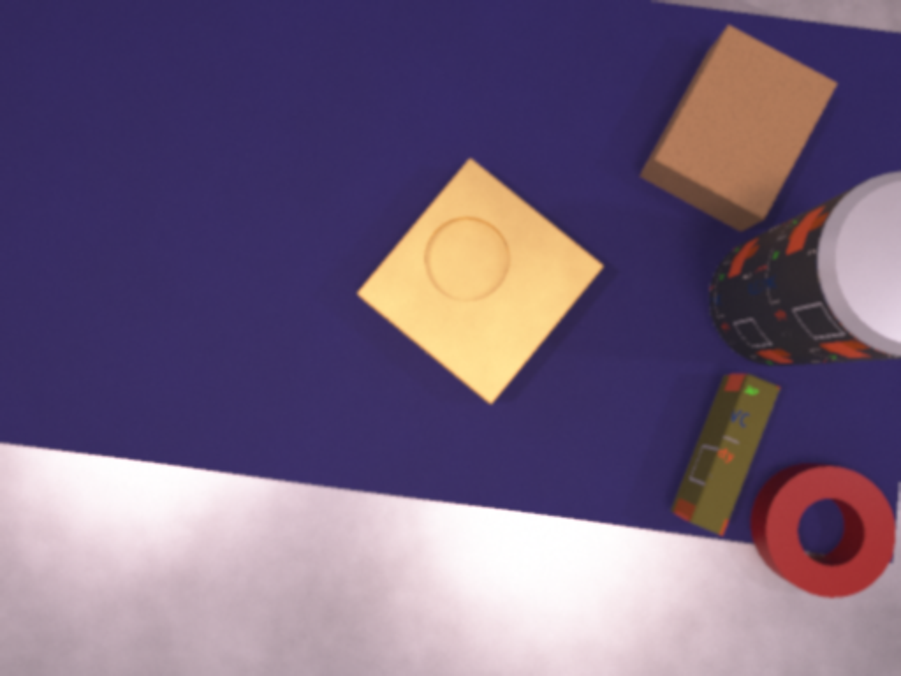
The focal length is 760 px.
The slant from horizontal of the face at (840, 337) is 90°.
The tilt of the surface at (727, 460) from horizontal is 2°.
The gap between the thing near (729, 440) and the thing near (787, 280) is 11mm.
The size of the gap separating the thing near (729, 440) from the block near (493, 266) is 83mm.
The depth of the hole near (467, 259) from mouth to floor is 6mm.
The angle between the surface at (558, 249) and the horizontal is 0°.
